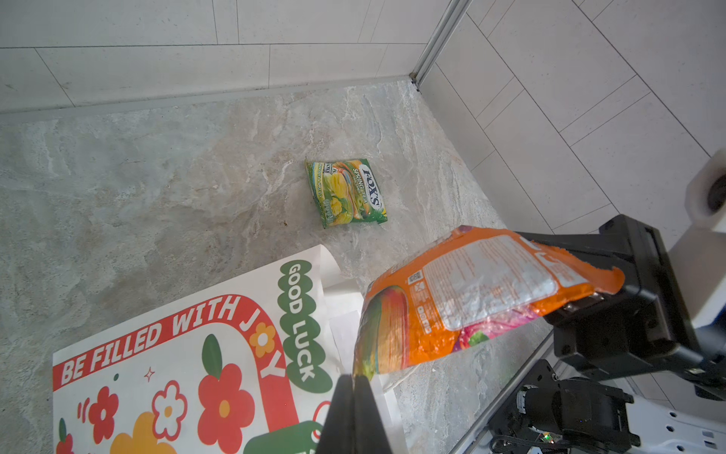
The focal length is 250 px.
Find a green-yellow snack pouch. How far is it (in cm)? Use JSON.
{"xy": [346, 193], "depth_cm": 47.1}
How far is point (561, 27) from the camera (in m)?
0.505
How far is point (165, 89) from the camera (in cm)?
46.6
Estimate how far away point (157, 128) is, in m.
0.431
